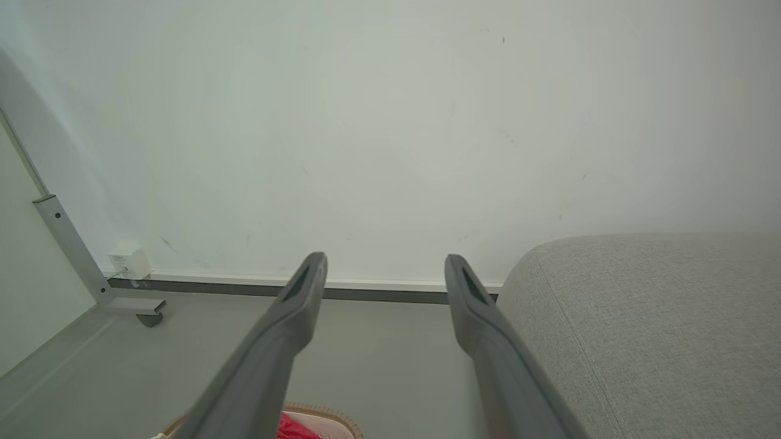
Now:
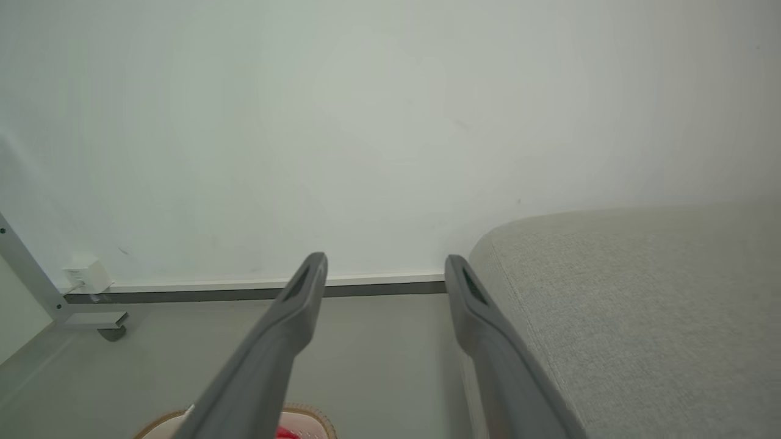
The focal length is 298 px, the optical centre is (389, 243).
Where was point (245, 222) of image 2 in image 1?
[282, 221]
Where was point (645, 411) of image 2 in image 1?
out of view
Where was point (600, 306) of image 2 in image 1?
[663, 341]
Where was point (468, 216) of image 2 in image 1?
[507, 228]
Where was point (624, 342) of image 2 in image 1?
[691, 383]
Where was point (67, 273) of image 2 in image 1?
[112, 258]
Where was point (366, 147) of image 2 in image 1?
[407, 153]
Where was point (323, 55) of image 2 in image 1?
[372, 61]
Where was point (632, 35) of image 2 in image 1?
[697, 50]
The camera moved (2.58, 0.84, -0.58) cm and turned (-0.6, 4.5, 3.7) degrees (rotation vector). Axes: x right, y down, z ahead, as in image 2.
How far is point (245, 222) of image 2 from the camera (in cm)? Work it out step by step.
Same point in image 1: (282, 221)
Lens distortion: small
Without the rotation = (282, 221) rotated by (0.6, -4.5, -3.7) degrees = (253, 225)
Disparity in x = 253 - 245 = 8 px, too small to triangulate
Depth by eye ≈ 73.2 cm
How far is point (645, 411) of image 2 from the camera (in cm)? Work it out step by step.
Same point in image 1: out of view, so can't triangulate
Depth by eye ≈ 18.6 cm
